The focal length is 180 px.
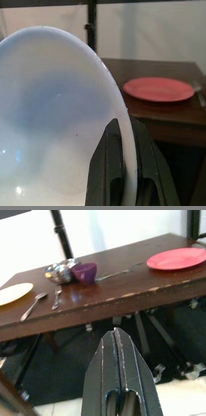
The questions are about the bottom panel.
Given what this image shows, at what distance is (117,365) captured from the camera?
0.256 feet

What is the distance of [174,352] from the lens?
94.1cm

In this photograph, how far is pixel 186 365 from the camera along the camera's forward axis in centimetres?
85.3

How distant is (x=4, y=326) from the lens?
0.531 meters

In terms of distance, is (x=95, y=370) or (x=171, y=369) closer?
(x=95, y=370)

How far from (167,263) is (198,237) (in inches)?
27.36

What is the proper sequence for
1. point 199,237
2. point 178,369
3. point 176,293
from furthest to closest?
point 199,237 > point 178,369 > point 176,293

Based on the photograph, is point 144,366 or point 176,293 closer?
point 144,366

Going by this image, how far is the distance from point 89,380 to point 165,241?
96.1 cm

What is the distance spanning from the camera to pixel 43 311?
54.3cm

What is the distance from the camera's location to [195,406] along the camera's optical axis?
810mm

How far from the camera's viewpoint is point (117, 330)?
10.0 centimetres

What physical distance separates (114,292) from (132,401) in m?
0.478

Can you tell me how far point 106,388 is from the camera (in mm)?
67

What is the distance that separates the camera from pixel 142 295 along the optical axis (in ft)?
1.625

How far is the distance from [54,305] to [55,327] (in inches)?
2.96

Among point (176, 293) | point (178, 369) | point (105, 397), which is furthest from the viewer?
point (178, 369)

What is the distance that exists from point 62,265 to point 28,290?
6.86 inches

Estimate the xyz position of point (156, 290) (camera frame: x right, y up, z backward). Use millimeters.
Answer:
(152, 64, -490)

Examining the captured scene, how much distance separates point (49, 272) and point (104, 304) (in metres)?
0.318

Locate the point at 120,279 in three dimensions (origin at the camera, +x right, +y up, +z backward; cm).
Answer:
(6.1, 11.7, -60.7)

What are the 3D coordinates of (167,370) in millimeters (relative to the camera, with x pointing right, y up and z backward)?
(353, -318, -954)
